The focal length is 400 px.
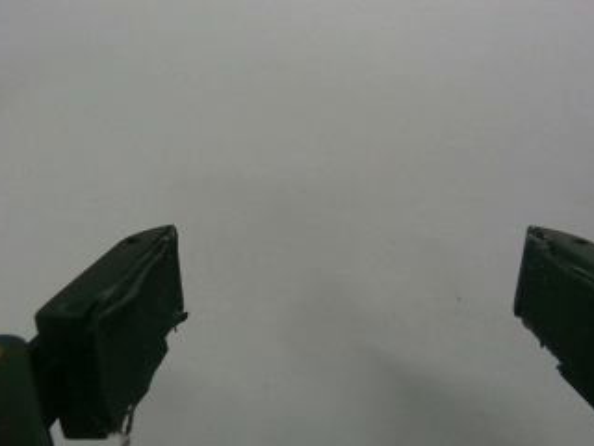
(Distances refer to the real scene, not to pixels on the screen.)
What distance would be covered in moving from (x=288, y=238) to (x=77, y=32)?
22.5cm

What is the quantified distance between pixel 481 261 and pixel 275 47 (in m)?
0.183

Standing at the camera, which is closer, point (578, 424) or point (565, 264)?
point (565, 264)

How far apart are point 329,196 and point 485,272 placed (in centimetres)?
7.0

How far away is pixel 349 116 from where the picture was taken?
0.211m

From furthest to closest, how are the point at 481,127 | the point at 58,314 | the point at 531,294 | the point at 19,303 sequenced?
the point at 481,127, the point at 19,303, the point at 531,294, the point at 58,314

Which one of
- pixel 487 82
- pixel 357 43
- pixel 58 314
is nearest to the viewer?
pixel 58 314

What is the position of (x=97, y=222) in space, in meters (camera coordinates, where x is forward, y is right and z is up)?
(0.172, -0.083, 0.000)

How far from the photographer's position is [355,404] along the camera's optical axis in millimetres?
126

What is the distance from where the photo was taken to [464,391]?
127 mm

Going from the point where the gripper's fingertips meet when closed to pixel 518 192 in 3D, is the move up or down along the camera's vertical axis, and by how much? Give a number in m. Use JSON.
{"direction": "up", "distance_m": 0.020}

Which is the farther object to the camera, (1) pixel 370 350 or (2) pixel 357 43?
(2) pixel 357 43

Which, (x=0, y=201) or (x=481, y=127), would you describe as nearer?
(x=0, y=201)

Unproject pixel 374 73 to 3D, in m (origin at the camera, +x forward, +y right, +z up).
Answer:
(0.235, 0.046, 0.088)

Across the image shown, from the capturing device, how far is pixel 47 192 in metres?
0.183

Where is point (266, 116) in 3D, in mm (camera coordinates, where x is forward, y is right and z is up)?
(213, -16, 56)

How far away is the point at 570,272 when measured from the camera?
0.075m

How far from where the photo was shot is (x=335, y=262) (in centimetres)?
15.7

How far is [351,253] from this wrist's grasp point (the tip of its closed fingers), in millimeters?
48

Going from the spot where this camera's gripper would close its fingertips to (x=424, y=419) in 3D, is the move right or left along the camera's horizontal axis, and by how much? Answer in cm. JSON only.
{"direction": "right", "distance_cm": 2.6}

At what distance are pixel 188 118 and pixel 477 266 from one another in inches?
6.20

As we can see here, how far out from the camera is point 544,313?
0.082 meters

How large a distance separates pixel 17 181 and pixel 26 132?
0.035 m

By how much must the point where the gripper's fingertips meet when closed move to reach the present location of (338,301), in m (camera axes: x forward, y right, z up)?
(0.035, 0.002, -0.022)

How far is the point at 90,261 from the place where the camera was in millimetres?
160

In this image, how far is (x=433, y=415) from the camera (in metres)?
0.123

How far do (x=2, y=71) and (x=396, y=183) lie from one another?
0.240 m
